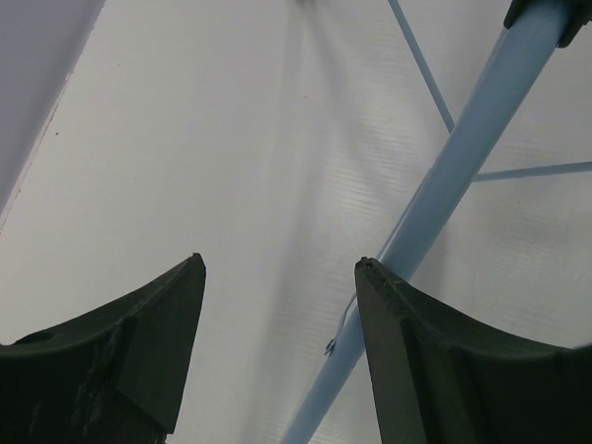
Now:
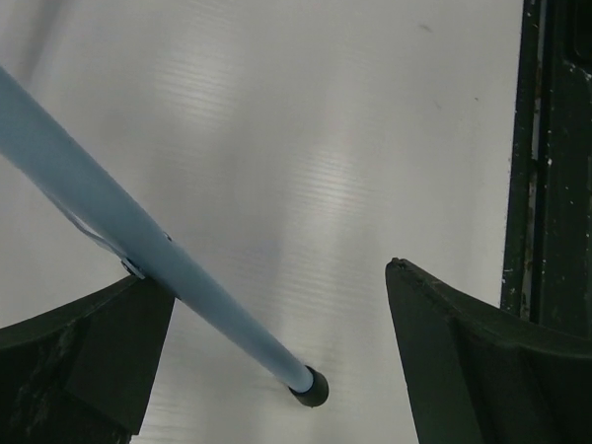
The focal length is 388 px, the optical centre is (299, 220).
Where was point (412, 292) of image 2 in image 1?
on the gripper
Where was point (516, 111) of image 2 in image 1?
out of view
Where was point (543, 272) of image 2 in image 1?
out of view
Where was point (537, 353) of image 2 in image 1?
on the gripper
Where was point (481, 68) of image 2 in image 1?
out of view
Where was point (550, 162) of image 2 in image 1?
out of view
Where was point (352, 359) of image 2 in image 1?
out of view
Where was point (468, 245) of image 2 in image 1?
out of view
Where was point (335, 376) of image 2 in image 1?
out of view
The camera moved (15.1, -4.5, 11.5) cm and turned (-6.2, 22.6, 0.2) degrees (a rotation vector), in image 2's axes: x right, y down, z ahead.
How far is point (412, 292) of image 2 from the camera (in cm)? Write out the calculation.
Match in image 1: it moves with the camera, so can't triangulate
Estimated depth ≈ 11.7 cm
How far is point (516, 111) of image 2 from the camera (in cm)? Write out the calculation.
Match in image 1: out of view, so can't triangulate
Estimated depth ≈ 30.8 cm
